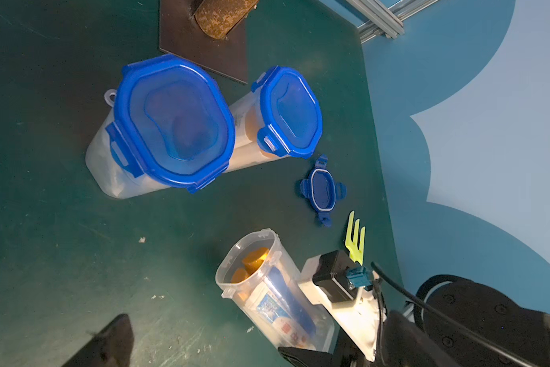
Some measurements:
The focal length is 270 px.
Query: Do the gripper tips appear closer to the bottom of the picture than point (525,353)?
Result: No.
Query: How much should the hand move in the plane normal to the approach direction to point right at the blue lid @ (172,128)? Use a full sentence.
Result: The alignment correction needed for the blue lid @ (172,128) in the gripper's frame is 0.058 meters to the left and 0.027 meters up.
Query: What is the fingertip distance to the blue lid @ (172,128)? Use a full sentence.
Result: The blue lid @ (172,128) lies roughly 0.128 meters from the fingertips.
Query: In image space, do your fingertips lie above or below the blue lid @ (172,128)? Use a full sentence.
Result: In the picture, the fingertips are below the blue lid @ (172,128).
